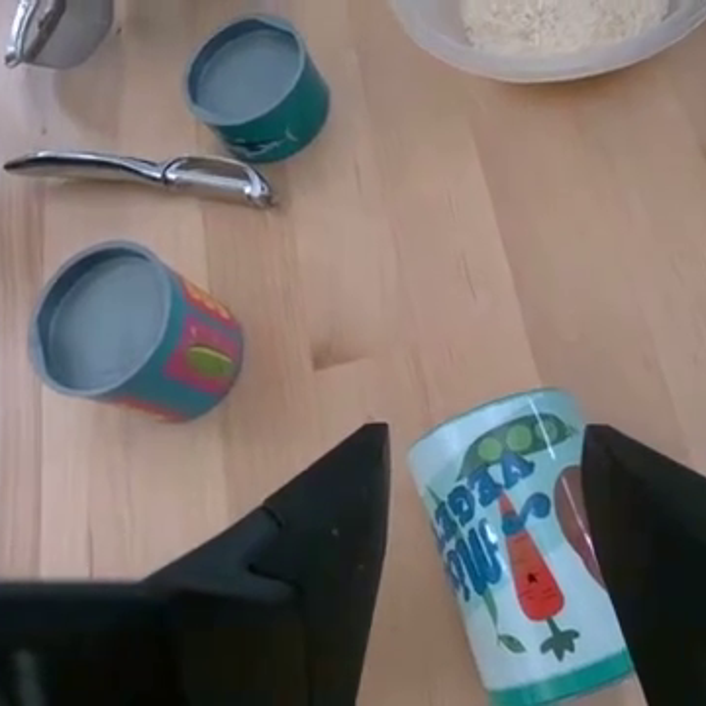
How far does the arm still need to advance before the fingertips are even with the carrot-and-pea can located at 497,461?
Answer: 72 mm
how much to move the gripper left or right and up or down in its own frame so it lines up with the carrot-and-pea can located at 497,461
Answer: right: 9 mm; down: 42 mm
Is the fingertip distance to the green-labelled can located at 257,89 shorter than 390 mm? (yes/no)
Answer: yes
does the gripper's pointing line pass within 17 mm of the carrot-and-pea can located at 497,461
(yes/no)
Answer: no
